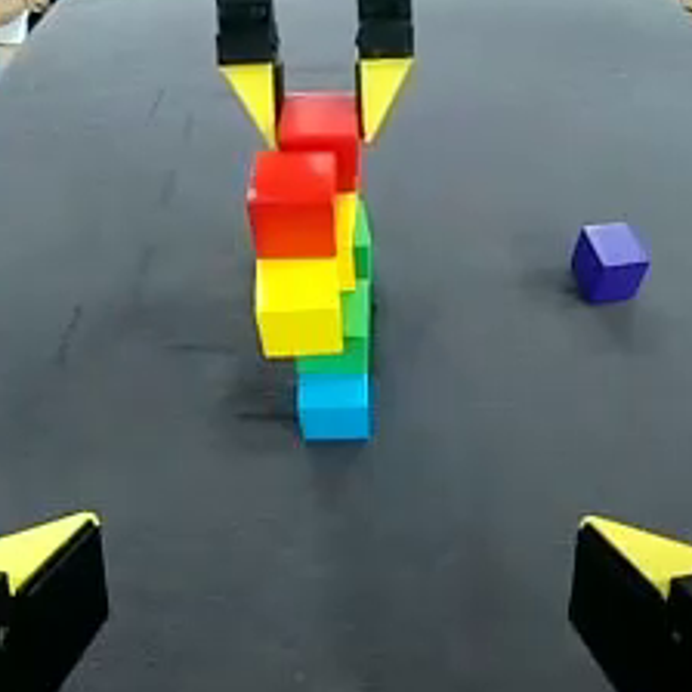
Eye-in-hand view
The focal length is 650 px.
Q1. Split the photo with one vertical cut so the red cube near (288, 199) and the purple cube near (610, 261) land in different parts: is the purple cube near (610, 261) in the left or right part?
A1. Right

Q2. Of the purple cube near (610, 261) or the yellow cube near (295, 304), which one would someone be wrong to call the one on the left in this photo?
A2. The purple cube

